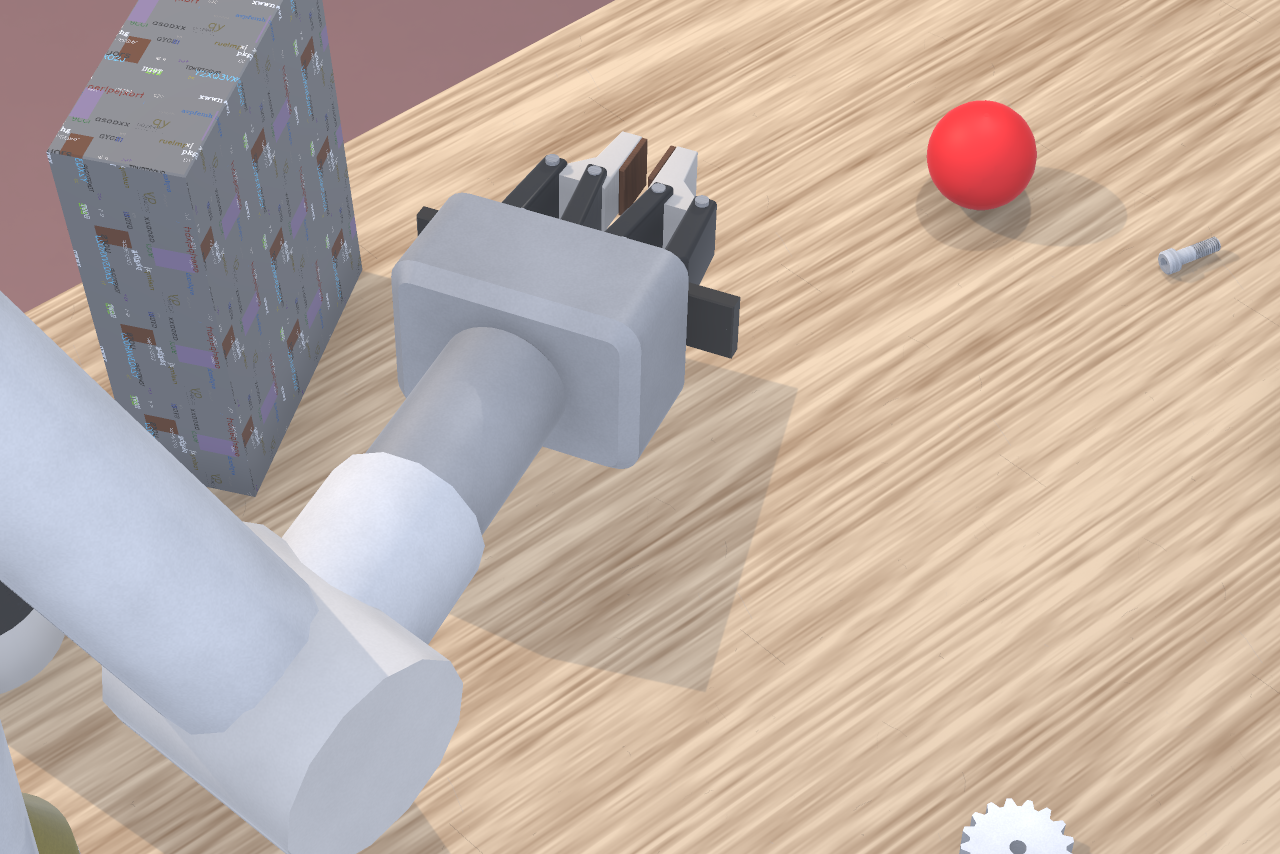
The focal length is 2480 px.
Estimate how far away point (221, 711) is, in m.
0.616
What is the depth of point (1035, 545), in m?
1.164
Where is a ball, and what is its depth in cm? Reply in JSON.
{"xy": [981, 155], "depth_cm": 126.3}
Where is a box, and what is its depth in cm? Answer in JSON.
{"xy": [212, 222], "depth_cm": 106.5}
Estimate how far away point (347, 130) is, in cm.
253.2
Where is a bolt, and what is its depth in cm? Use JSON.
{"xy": [1186, 255], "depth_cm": 126.9}
